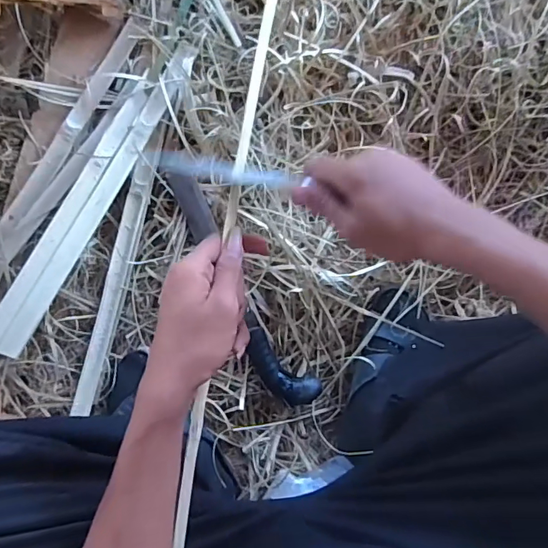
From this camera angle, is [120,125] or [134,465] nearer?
[134,465]

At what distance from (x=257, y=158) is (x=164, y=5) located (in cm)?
27.0

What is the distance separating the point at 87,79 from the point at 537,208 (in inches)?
25.10

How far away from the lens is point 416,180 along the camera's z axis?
1.162ft

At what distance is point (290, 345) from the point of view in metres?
0.664

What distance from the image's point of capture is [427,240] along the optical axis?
34.1cm

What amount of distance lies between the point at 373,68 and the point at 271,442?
522mm

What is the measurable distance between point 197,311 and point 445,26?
53.2 cm

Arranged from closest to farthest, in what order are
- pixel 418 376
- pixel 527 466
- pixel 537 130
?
pixel 527 466, pixel 418 376, pixel 537 130

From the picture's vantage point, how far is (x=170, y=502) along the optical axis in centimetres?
33.6

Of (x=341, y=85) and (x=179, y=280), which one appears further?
(x=341, y=85)

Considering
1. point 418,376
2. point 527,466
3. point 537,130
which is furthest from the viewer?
point 537,130

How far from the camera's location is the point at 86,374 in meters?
0.635

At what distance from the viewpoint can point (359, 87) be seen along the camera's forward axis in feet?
2.070

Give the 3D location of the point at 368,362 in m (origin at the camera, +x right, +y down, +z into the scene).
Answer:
(0.125, 0.116, 0.620)

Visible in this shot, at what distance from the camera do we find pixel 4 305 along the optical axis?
583mm

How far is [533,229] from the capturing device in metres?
0.636

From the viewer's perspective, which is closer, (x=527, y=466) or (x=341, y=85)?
(x=527, y=466)

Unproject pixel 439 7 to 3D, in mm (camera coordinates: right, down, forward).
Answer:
(217, -350, 633)

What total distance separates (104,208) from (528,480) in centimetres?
56.5

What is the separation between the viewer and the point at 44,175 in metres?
0.645

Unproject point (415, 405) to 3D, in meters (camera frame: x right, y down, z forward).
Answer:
(0.157, 0.147, 0.527)

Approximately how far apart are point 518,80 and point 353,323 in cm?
37.1
